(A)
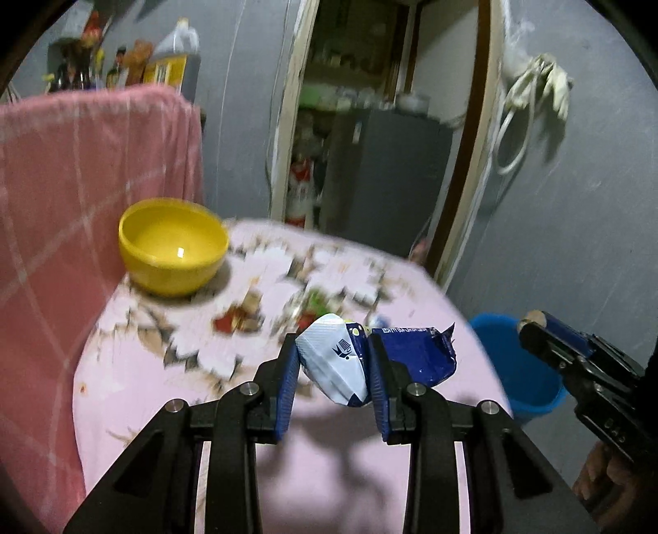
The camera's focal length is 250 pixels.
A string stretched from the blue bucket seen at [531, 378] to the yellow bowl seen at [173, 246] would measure 29 inches.
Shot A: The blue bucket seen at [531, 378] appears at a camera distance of 16 inches.
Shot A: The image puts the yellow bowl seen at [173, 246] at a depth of 12 inches.
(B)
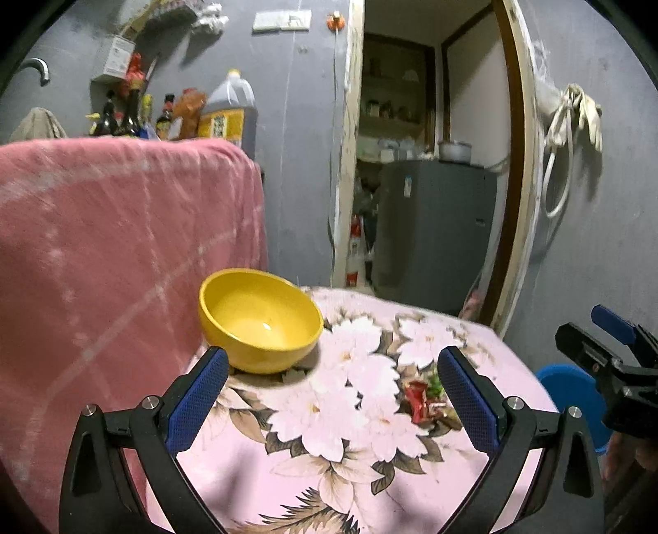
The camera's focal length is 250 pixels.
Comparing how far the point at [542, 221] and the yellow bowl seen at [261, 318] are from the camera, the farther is the point at [542, 221].
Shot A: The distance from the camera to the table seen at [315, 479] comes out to 5 inches.
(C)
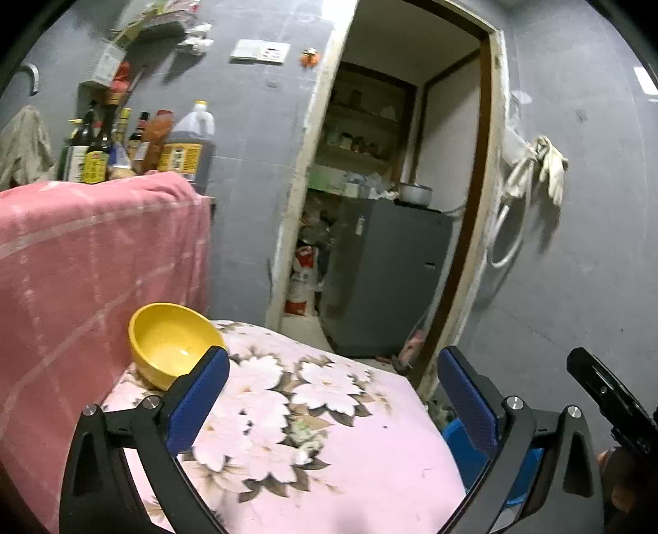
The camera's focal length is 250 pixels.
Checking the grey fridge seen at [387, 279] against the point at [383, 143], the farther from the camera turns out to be the point at [383, 143].
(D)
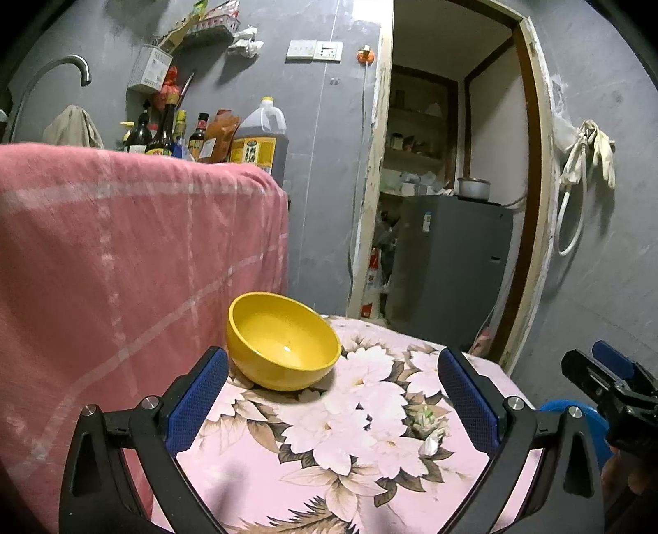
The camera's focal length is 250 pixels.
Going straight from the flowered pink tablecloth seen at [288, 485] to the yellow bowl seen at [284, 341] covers 8 inches.
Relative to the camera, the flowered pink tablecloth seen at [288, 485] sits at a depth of 6 inches.
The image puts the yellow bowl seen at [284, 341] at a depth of 13 inches.
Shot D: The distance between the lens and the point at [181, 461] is 5 inches.
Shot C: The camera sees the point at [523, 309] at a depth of 28 inches.
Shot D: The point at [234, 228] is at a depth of 12 inches.
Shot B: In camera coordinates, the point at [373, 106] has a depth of 65 inches.
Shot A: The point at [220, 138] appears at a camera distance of 22 inches.
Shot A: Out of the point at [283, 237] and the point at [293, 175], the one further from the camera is the point at [293, 175].
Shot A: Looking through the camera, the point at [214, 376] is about 7 inches away.
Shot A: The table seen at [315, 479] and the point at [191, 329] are 7 inches apart.
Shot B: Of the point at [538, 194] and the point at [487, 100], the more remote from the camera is the point at [487, 100].
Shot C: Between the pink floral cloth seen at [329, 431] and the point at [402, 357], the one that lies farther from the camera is the point at [402, 357].
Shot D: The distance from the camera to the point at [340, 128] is 25 inches.
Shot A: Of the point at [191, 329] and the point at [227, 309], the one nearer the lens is the point at [191, 329].
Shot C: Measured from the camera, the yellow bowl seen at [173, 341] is 13 inches away.
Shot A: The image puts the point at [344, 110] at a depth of 46 inches.
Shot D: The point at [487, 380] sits 3 inches from the camera.
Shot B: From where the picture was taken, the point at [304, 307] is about 12 inches away.
